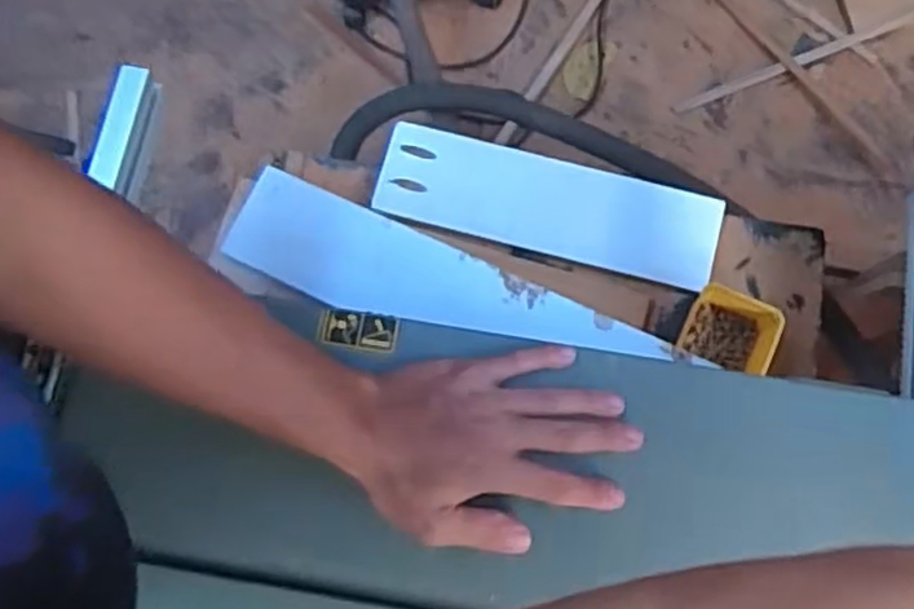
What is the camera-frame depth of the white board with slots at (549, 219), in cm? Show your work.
Edges: (381, 165), (718, 249)
True size parallel to the image plane ~ 36.2 cm
Apparent size = sqrt((718 - 381)**2 + (249 - 165)**2) = 347 px
Focal length ~ 840 px
Distance from the camera = focal length * true size / apparent size = 840 * 36.2 / 347 = 87.6 cm
